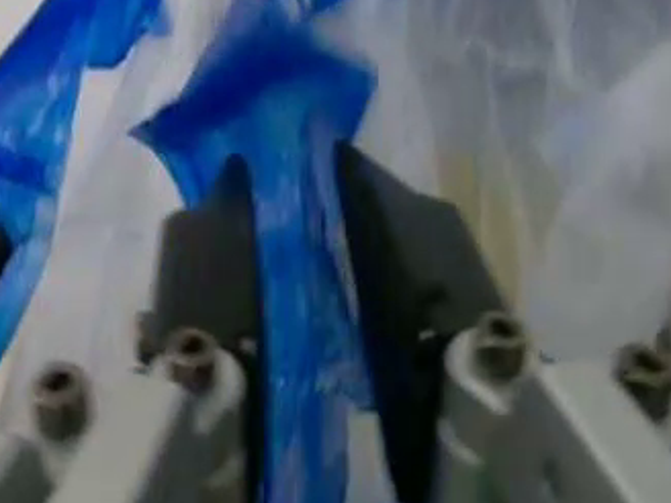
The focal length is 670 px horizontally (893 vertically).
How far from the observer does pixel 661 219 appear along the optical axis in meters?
0.287

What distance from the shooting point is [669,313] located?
0.308 meters

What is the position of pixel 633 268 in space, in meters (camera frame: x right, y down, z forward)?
(0.117, 0.004, 0.290)

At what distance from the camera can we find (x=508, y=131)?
0.273 meters

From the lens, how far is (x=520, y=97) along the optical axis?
0.274 metres

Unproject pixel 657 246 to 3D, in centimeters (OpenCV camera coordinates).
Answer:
(12.6, -0.2, 29.0)

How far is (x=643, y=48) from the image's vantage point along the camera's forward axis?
0.879ft

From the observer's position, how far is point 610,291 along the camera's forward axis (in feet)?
0.949

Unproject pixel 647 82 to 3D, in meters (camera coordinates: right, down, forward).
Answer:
(0.117, -0.049, 0.272)

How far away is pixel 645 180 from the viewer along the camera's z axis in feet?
0.926

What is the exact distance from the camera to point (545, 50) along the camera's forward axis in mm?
272

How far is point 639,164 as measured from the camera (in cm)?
28.0
